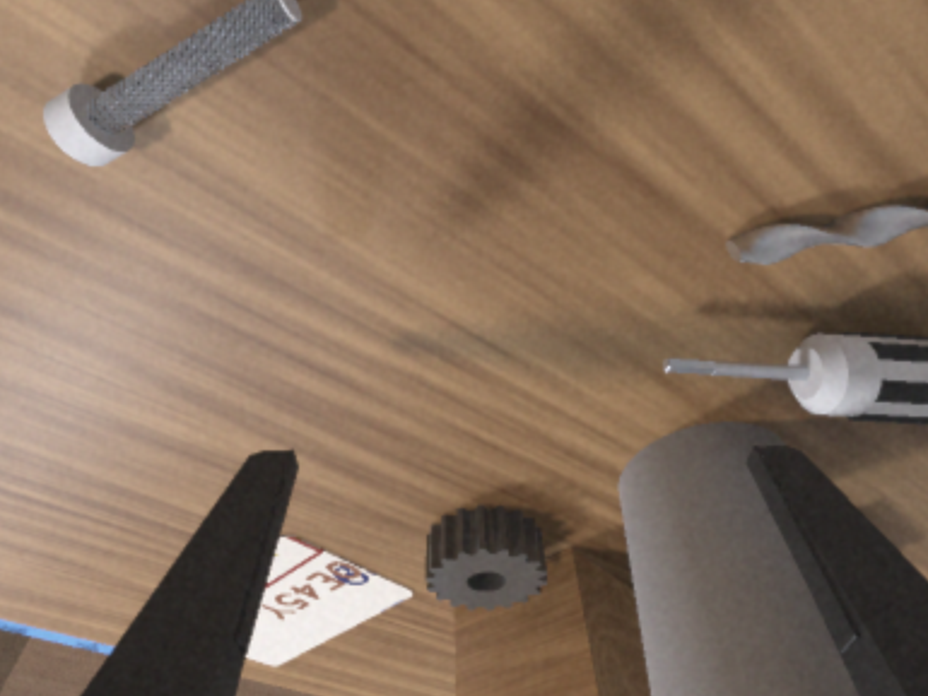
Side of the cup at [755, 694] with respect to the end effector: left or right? I'm going with right.
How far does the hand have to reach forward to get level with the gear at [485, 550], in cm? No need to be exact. 2 centimetres more.
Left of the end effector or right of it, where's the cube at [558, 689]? It's right for the cube at [558, 689].
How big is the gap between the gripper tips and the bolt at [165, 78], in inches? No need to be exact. I'd put it at 3 inches.
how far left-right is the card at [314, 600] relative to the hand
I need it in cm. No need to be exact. For the card at [314, 600]: 6 centimetres to the left.
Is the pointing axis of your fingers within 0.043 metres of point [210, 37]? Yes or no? No
